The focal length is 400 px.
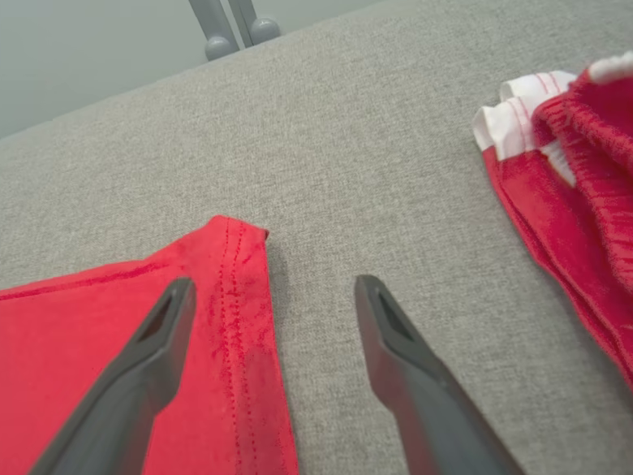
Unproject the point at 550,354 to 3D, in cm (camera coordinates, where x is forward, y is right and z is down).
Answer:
(13.0, 7.1, 3.6)

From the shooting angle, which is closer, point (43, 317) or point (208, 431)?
point (208, 431)

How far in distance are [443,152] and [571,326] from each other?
0.275 feet

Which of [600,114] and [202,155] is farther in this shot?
[202,155]

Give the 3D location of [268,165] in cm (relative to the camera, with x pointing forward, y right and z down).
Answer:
(19.9, -2.4, -3.6)

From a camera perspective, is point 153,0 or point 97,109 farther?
point 153,0

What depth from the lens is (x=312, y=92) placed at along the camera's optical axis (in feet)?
0.751

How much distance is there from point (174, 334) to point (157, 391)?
0.012 m

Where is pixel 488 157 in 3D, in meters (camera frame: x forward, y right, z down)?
(0.170, 0.067, -0.031)

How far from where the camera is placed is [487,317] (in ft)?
0.457

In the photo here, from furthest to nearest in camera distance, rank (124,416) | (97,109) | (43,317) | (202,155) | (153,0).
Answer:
(153,0) → (97,109) → (202,155) → (43,317) → (124,416)

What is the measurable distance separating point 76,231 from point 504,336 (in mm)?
203

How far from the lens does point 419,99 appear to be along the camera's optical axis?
205 mm

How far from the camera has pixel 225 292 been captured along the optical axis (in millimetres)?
148

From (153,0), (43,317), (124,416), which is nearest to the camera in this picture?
(124,416)

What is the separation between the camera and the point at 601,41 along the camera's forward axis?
0.206m

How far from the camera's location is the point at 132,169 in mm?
224

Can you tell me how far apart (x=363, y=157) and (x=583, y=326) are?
0.343 feet

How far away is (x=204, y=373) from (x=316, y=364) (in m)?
0.040

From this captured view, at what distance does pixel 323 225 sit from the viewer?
0.172m

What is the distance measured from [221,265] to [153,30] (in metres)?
0.518

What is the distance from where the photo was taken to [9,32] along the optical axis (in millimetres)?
497

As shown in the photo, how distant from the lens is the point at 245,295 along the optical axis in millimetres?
149
